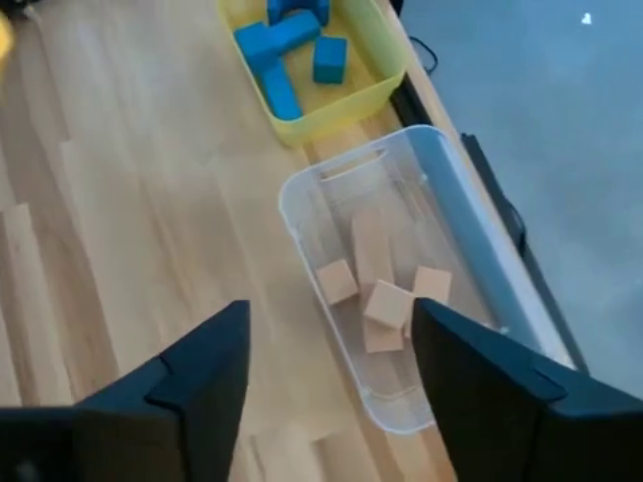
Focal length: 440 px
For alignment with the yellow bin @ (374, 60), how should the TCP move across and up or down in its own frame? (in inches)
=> Right by 2.6 inches / up by 2.8 inches.
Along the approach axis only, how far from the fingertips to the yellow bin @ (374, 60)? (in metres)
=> 0.355 metres.
